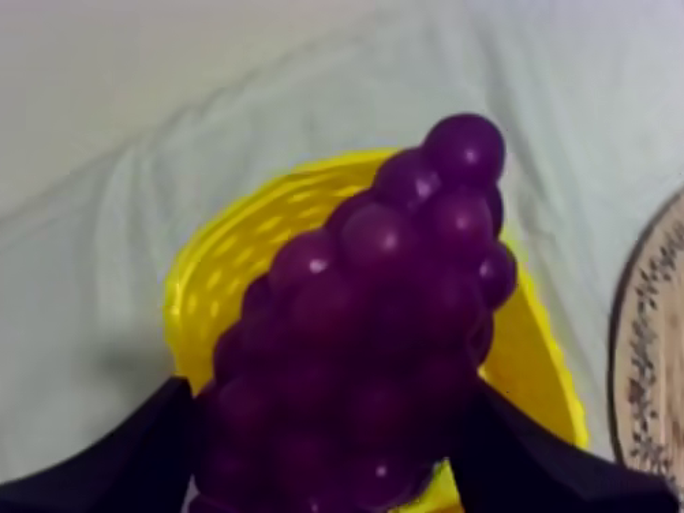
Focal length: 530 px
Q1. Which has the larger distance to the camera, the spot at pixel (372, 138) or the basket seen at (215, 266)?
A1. The more distant is the spot at pixel (372, 138).

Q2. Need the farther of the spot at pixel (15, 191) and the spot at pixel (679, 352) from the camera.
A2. The spot at pixel (15, 191) lies farther out.

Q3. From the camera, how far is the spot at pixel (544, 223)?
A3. Maybe 360mm.

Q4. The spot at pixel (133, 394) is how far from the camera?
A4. The camera is 392mm from the spot at pixel (133, 394).

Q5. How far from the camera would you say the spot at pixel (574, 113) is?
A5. The spot at pixel (574, 113) sits about 373mm away.

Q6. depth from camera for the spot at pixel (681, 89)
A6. The depth is 360mm.

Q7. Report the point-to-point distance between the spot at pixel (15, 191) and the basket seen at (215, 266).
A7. Looks like 296mm.

